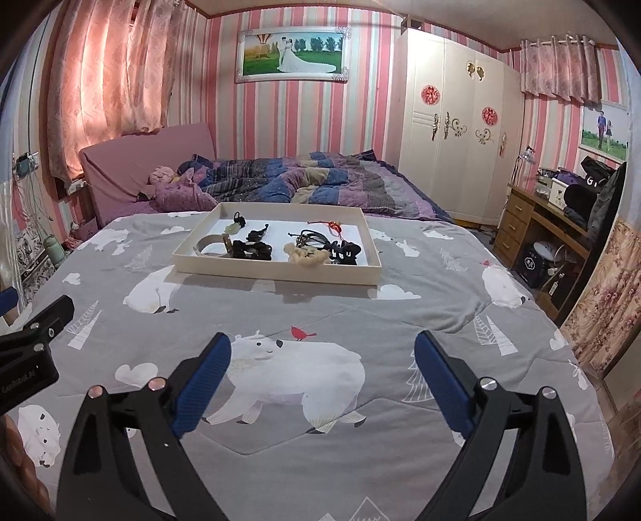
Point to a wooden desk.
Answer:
(537, 221)

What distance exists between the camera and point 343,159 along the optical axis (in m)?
2.278

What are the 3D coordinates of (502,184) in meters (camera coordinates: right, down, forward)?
(2.171, -0.950, 2.263)

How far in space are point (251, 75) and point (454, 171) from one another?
2585mm

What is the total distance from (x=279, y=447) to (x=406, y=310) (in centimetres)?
23.7

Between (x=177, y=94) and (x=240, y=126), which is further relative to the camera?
(x=240, y=126)

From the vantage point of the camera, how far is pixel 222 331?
0.887ft

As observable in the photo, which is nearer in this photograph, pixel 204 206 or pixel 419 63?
pixel 204 206

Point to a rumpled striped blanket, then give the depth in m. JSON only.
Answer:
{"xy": [304, 180], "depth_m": 1.471}

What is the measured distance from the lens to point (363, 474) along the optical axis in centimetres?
14.6

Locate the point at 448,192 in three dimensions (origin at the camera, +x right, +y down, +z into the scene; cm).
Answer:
(141.1, -78.6, 240.7)

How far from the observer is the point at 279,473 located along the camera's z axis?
0.144m

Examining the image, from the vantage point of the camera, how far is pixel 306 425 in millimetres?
187

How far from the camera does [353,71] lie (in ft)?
7.319

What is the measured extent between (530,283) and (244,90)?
12.057 feet

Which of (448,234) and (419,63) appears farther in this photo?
(419,63)

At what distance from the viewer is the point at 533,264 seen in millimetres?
1595

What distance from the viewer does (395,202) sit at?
1336 millimetres

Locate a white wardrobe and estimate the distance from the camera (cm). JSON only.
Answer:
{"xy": [452, 132], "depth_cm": 205.2}

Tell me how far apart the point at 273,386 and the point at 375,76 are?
10.422 feet
